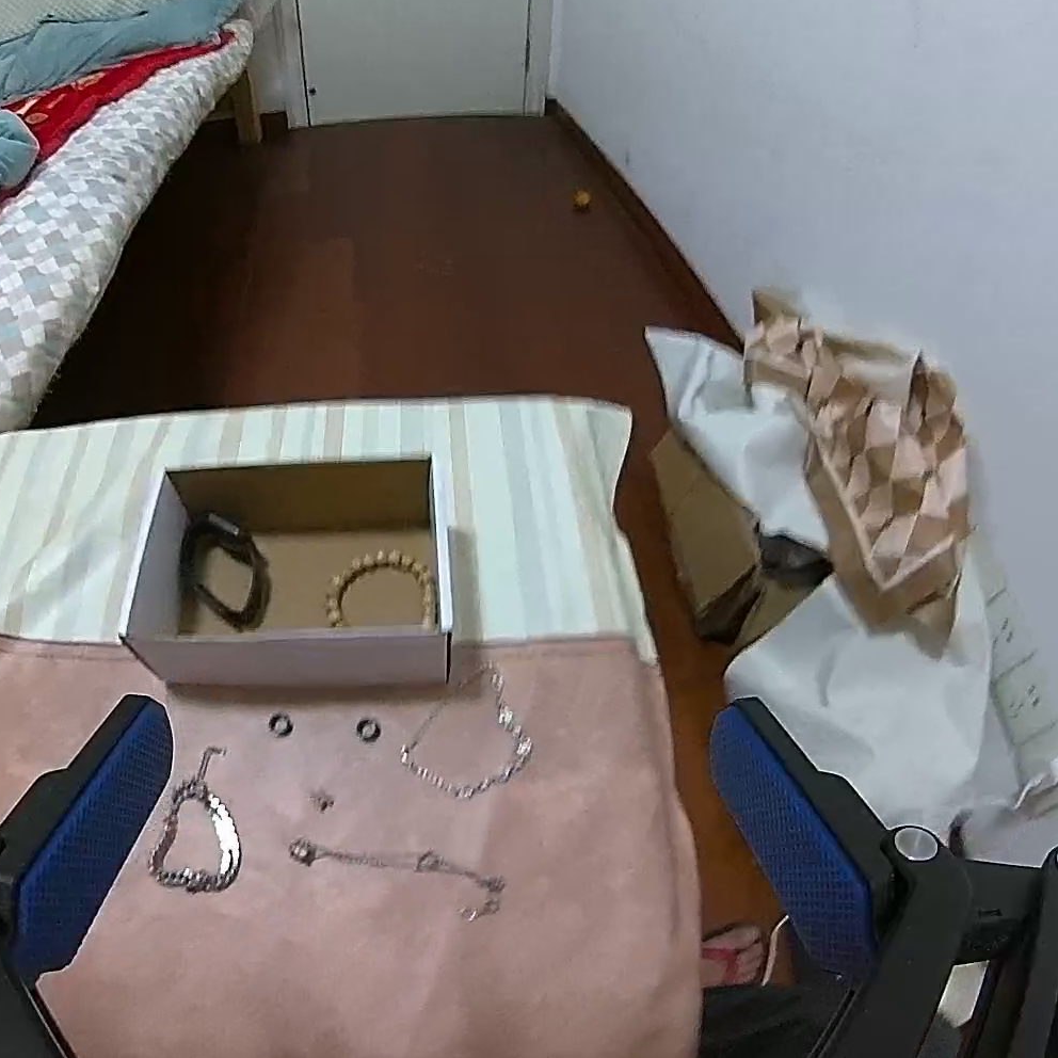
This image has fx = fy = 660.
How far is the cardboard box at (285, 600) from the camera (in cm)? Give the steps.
Physical span ≈ 13.6 cm
Edge pixels: (280, 465), (289, 686)
Apparent span = √((289 - 280)² + (686 - 465)²) = 221 px
Depth = focal length × physical span / apparent span = 660 × 13.6 / 221 = 40.6 cm
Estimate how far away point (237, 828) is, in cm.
33.1
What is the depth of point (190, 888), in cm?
30.7
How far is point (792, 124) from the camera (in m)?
0.82
